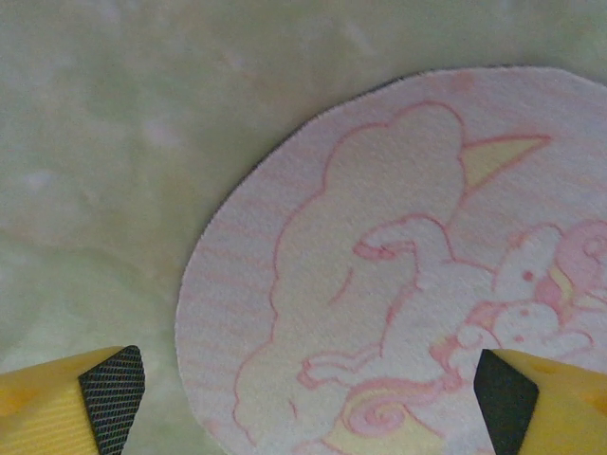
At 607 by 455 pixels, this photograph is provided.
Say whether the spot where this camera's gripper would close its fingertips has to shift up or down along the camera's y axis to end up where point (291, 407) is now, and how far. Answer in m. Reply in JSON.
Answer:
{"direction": "down", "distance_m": 0.038}

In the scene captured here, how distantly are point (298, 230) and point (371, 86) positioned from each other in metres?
0.043

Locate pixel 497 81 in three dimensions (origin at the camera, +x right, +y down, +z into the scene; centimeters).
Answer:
(4.9, -3.7, 9.3)

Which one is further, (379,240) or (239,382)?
(239,382)

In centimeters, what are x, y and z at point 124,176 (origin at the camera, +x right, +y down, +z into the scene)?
(-4.7, -1.3, 9.7)

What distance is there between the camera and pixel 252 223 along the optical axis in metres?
0.106

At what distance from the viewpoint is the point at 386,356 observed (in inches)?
5.15

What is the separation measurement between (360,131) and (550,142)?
0.053 m

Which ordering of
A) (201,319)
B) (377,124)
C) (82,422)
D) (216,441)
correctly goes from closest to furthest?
(82,422)
(377,124)
(201,319)
(216,441)

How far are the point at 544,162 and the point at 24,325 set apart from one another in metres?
0.163

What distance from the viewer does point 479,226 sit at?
11.1 centimetres

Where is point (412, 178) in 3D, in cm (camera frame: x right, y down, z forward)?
(3.0, -1.3, 10.3)

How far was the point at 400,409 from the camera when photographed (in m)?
0.143

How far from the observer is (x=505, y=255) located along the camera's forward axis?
11.6cm

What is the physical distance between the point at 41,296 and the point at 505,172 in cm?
14.1

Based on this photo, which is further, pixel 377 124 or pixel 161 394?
pixel 161 394

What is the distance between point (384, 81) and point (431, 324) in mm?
80

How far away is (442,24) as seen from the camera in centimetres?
8.7

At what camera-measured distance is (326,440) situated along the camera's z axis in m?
0.148

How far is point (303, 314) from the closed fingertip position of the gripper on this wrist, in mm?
25

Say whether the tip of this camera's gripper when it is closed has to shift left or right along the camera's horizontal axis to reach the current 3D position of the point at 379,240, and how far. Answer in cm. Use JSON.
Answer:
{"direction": "right", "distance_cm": 2.2}

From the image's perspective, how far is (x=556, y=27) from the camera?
0.292ft

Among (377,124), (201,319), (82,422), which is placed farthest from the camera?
(201,319)

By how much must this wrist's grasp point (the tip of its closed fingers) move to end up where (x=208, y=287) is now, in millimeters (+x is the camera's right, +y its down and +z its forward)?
(-30, -11, 19)

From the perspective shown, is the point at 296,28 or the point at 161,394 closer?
the point at 296,28

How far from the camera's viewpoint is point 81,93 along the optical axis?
0.088m

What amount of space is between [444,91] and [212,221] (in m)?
0.070
